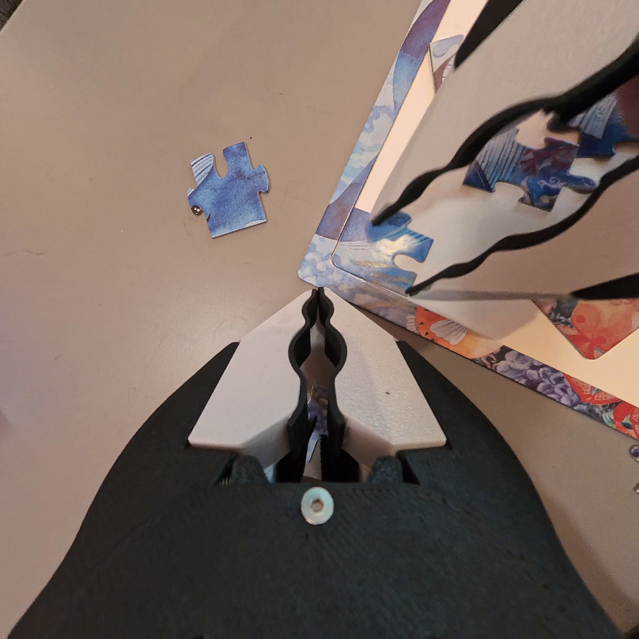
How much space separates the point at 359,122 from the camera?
0.146 meters

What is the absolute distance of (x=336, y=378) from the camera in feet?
0.263

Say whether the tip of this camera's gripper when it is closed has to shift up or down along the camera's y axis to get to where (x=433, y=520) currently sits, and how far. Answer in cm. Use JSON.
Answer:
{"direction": "down", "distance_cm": 5.1}

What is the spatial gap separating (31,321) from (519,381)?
29.4cm

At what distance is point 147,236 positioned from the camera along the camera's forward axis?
161 mm

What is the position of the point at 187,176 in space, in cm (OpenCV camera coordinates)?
(-7.7, -8.4, 15.7)

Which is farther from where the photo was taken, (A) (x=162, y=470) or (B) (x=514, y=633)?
(A) (x=162, y=470)

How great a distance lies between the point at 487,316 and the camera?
0.476 feet

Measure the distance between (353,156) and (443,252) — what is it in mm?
72

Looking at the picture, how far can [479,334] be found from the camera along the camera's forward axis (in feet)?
0.479

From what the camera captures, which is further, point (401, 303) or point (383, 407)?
point (401, 303)

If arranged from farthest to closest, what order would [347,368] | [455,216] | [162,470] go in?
[455,216], [347,368], [162,470]

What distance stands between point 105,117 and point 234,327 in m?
0.147

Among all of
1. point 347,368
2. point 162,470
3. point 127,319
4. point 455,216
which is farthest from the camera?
point 127,319

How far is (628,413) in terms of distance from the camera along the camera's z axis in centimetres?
14.0

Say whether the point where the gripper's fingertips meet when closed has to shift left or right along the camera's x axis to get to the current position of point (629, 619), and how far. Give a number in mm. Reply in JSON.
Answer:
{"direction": "right", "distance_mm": 167}

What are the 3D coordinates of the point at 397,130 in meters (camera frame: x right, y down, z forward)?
(0.042, -0.102, 0.145)

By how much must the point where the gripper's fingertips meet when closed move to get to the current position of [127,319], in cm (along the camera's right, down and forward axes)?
(-11.8, 1.5, 1.3)

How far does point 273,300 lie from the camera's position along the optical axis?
15.6cm

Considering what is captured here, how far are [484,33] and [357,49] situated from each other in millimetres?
102

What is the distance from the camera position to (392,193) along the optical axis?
111mm

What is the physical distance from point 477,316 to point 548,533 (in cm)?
11.4

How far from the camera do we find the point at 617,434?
142 mm

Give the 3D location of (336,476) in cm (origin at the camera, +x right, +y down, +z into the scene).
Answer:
(1.0, 9.1, 15.6)

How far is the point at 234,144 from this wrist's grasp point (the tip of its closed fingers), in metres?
0.098

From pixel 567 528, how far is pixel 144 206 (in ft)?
0.987
